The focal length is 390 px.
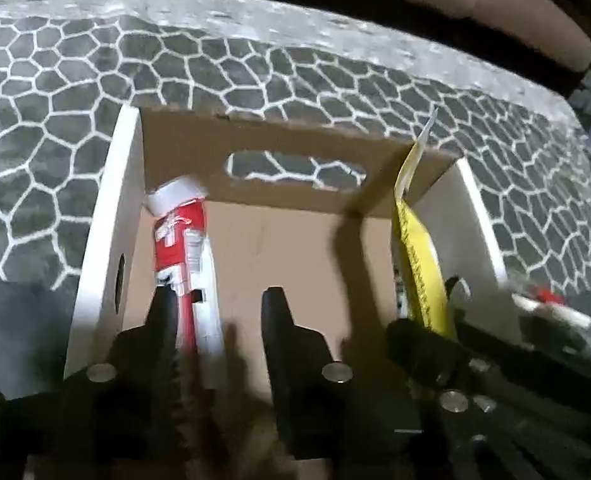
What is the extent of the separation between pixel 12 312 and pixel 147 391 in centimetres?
12.8

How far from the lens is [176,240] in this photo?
0.171 meters

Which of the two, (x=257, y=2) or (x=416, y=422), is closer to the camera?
(x=416, y=422)

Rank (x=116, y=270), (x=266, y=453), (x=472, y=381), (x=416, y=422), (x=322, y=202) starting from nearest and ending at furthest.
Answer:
(x=416, y=422), (x=472, y=381), (x=116, y=270), (x=266, y=453), (x=322, y=202)

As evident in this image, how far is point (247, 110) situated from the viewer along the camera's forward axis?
0.858ft

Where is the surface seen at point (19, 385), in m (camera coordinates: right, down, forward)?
(-0.121, 0.072, 0.137)

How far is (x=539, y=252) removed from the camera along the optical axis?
293 millimetres

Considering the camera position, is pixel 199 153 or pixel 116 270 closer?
pixel 116 270

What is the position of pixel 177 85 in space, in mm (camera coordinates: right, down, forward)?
(-82, -110, 253)

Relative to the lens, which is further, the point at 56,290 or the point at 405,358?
the point at 56,290

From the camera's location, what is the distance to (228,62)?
0.281 m

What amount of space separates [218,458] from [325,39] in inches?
13.79

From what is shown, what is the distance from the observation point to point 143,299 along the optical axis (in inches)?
6.89

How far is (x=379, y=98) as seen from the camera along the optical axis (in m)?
0.317

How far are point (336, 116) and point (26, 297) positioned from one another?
0.242 metres

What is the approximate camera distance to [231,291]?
19.2cm

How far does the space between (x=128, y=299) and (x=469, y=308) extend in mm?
167

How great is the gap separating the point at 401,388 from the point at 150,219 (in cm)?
16.2

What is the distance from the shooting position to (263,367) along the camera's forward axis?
18.0 cm

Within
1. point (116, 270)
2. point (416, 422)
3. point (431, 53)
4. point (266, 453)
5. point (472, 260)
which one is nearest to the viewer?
point (416, 422)

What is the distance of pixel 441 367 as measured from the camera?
121mm

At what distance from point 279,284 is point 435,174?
106mm

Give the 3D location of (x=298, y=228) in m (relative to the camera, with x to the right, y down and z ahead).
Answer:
(0.002, -0.006, 0.222)
